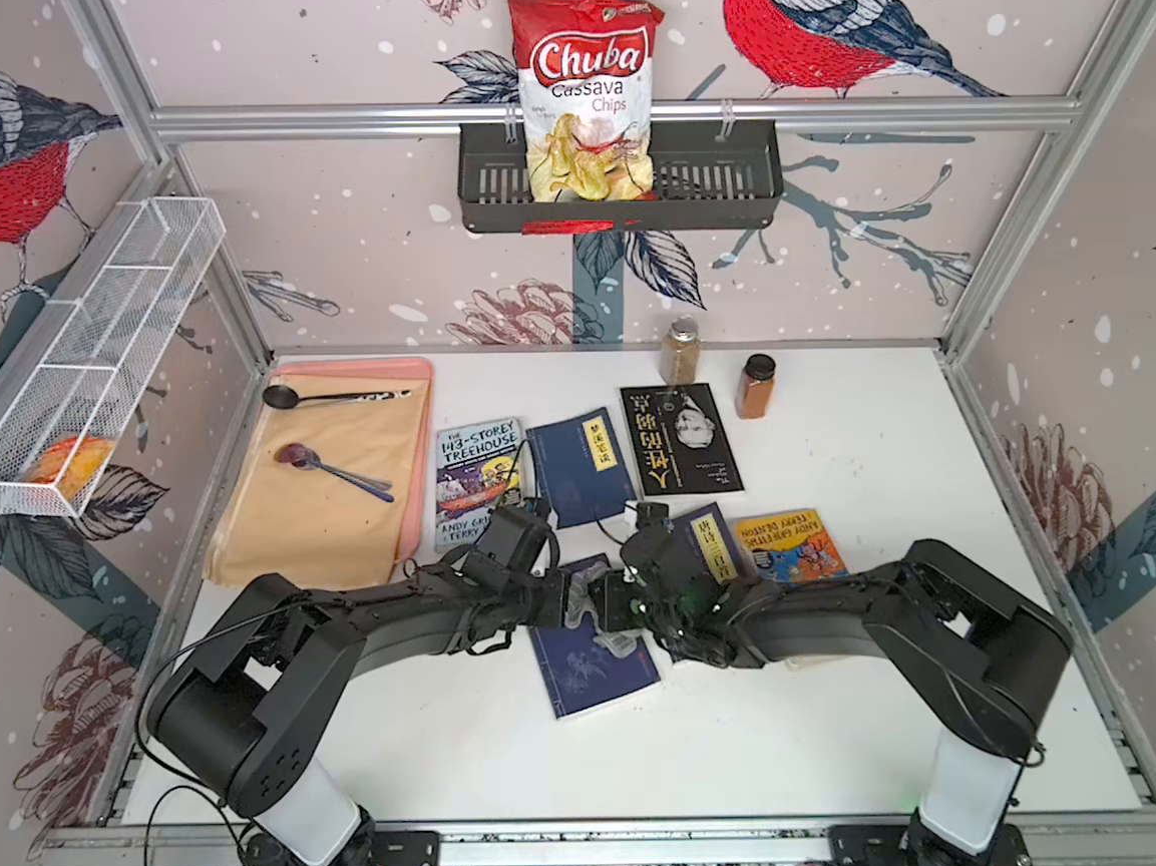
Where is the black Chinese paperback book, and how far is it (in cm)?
(681, 445), 108.5 cm
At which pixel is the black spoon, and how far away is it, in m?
(280, 396), 1.153 m
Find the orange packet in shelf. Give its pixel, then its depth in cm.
(82, 461), 68.8 cm
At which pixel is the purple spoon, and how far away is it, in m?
(296, 454), 1.090 m
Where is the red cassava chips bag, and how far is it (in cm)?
(585, 64), 83.0 cm
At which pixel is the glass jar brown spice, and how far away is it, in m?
(682, 344), 1.119 m
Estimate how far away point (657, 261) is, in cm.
117.7
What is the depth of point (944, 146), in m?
1.03
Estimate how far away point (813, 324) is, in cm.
125.5
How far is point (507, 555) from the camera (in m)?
0.74
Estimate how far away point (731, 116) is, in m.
0.92
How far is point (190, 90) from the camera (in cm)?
93.1
